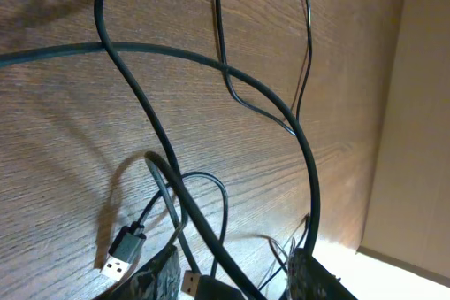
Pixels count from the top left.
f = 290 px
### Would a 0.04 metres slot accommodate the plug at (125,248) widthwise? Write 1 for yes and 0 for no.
1

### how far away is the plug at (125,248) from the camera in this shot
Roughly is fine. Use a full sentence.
The plug at (125,248) has a depth from the camera of 0.16 metres.

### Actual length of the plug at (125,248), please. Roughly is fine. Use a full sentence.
The span of the plug at (125,248) along its longest direction is 0.03 metres.

